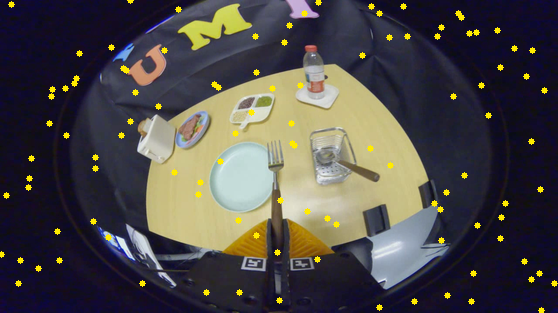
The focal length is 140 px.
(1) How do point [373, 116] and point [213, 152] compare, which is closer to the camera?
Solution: Point [373, 116] is closest.
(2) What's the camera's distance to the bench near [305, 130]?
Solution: It's 390 millimetres away.
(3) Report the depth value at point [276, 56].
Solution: It's about 587 millimetres away.
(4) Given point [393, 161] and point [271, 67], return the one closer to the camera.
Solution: It looks like point [393, 161] is nearer.
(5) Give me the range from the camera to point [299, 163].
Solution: Depth: 348 millimetres.
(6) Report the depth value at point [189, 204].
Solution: It's 367 millimetres away.
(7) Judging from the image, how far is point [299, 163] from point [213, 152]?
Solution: ~292 millimetres
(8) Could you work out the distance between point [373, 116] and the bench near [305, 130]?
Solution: Somewhere around 227 millimetres.
